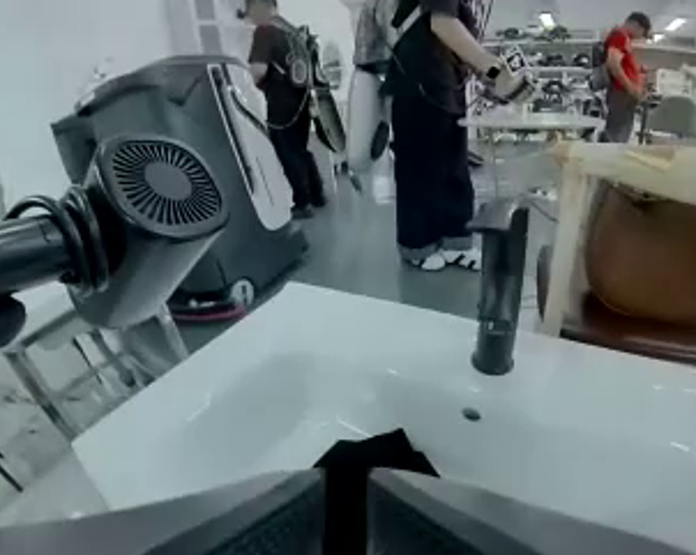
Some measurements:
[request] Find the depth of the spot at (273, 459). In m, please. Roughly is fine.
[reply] Approximately 0.42 m.
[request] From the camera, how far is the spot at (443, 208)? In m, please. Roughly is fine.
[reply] Close to 1.49 m.
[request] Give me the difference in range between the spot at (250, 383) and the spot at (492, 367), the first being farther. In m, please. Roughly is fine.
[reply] Depth difference is 0.06 m.
